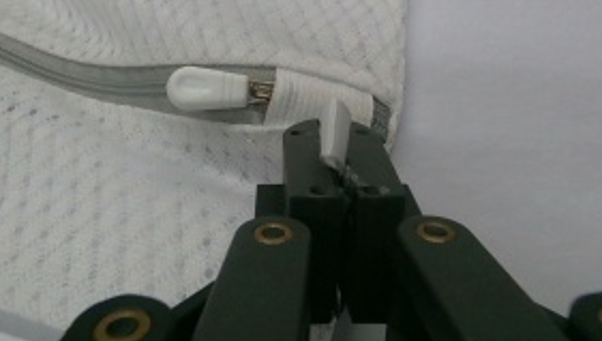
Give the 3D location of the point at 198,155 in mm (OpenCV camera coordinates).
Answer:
(-29, -4, 133)

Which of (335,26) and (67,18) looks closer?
(335,26)

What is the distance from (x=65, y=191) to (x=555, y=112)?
154 mm

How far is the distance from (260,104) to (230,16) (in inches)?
2.10

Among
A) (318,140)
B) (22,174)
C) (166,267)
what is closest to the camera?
(318,140)

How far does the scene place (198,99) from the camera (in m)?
0.118

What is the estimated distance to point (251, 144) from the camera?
125 millimetres

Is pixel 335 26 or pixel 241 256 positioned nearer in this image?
pixel 241 256

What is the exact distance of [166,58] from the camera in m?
0.154

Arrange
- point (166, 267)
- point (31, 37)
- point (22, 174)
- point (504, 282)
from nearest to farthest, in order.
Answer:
point (504, 282), point (166, 267), point (22, 174), point (31, 37)

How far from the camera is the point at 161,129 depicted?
0.463 feet

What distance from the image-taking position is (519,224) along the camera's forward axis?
140 millimetres

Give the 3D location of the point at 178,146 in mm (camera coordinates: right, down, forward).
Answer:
(-36, -7, 137)

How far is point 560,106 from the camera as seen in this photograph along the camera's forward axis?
14.9cm

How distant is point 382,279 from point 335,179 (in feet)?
0.064

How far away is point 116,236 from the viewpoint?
127 millimetres

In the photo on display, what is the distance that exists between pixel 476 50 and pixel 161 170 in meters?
0.112

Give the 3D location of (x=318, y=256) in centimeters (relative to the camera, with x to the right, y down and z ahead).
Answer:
(0.3, 1.5, 8.1)

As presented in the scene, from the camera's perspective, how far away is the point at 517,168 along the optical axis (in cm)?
14.6

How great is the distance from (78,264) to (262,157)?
0.185 ft

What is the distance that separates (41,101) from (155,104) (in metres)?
0.047

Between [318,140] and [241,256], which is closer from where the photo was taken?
[241,256]

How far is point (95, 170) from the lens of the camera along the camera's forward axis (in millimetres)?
141
